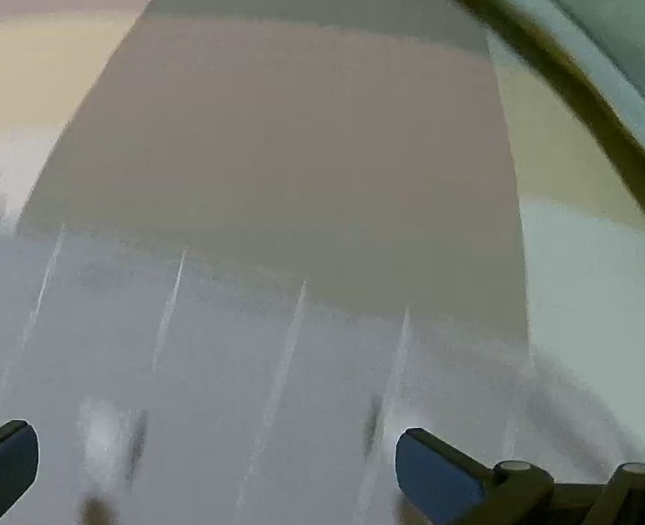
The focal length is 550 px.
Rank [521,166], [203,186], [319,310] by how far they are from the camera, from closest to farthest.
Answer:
[319,310] → [203,186] → [521,166]

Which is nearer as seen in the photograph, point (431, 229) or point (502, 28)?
point (431, 229)

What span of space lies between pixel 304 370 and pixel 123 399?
0.187 feet

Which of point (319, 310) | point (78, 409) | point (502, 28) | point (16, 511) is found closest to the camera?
point (16, 511)

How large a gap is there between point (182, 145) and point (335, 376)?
0.118 m

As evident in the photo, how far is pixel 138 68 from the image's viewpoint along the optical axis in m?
0.257

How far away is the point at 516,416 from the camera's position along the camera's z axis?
0.172 meters

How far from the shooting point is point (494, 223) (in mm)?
221

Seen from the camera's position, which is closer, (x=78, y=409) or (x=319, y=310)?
(x=78, y=409)

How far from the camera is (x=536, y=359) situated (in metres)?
0.186

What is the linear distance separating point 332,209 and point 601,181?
0.461 ft

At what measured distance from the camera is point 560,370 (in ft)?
0.606

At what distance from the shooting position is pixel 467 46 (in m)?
0.301

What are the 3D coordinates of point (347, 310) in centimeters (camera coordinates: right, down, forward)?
(0.8, 1.6, 18.8)

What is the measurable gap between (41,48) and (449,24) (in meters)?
0.239

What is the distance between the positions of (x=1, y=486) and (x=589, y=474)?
17.3 cm

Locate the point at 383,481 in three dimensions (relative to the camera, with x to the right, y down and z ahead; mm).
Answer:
(20, 64, 154)

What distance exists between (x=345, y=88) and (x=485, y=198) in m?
0.086

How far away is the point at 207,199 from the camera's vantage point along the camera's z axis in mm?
210

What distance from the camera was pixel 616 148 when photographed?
0.881 feet

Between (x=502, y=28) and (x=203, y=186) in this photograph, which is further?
(x=502, y=28)

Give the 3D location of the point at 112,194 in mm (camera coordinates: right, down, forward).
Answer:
(-81, -28, 206)

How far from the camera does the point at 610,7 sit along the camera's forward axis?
25.0cm
